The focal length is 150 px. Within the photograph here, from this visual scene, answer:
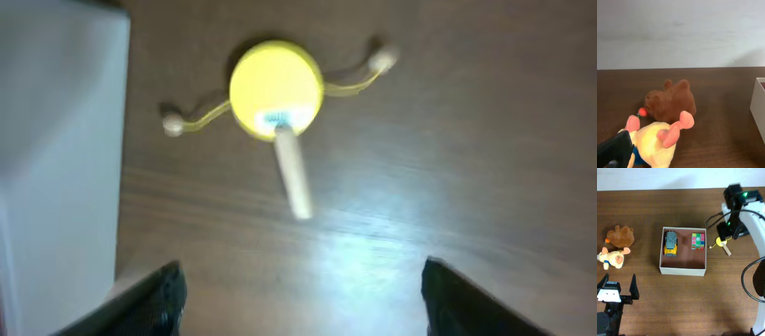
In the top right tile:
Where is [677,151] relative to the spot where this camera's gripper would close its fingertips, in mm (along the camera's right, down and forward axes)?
(-20, 93, 196)

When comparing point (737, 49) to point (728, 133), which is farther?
point (737, 49)

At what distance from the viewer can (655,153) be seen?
0.24 metres

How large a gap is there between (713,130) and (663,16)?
420 mm

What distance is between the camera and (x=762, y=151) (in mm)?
266

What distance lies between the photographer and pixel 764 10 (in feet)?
1.66

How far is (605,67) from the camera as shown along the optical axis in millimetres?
645

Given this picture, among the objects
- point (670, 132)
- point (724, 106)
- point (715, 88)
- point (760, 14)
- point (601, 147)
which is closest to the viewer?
point (601, 147)

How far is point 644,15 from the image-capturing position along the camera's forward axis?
543 mm

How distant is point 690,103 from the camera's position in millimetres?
330

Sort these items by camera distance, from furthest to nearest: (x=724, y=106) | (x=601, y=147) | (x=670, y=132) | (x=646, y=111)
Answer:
(x=724, y=106) > (x=646, y=111) > (x=670, y=132) > (x=601, y=147)

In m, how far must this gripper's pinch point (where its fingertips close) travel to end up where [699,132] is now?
0.24

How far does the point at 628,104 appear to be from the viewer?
433mm

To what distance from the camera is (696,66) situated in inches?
24.58

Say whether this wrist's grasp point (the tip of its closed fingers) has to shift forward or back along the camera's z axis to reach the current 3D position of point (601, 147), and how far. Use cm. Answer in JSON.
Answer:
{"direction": "back", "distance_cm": 1.7}

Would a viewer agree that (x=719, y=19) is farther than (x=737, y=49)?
No

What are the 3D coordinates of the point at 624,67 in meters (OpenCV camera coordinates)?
(-0.218, -0.066, 0.641)

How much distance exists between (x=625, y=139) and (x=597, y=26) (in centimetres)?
58.6

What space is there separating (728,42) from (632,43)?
0.36 meters

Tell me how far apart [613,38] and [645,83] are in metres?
0.21

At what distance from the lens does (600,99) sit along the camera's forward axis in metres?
0.46

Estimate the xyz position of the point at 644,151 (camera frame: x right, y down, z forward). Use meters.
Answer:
(-0.055, 0.104, 0.244)

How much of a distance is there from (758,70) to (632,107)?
1.574ft

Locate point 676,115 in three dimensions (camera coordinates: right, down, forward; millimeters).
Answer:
(-7, 67, 329)

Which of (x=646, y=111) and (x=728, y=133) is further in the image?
(x=646, y=111)

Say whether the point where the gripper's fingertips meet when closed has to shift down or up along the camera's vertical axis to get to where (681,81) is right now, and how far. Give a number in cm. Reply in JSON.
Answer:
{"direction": "up", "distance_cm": 3.9}

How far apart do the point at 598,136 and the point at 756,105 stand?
34.6cm
